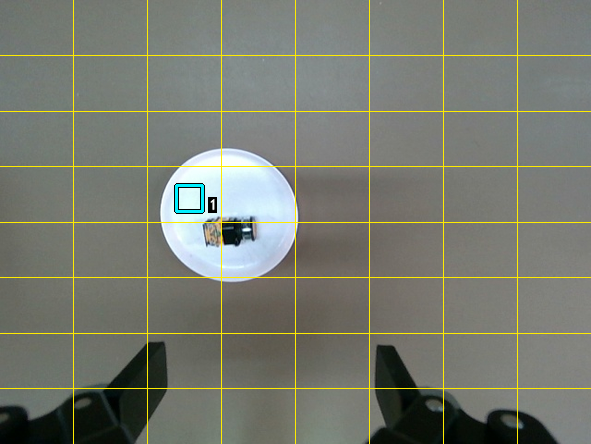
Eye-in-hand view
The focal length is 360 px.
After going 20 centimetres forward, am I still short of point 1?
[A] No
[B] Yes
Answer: [B] Yes
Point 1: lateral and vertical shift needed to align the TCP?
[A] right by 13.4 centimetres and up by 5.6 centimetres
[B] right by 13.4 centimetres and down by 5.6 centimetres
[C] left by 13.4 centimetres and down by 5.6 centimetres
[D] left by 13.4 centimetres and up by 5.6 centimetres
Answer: [D] left by 13.4 centimetres and up by 5.6 centimetres
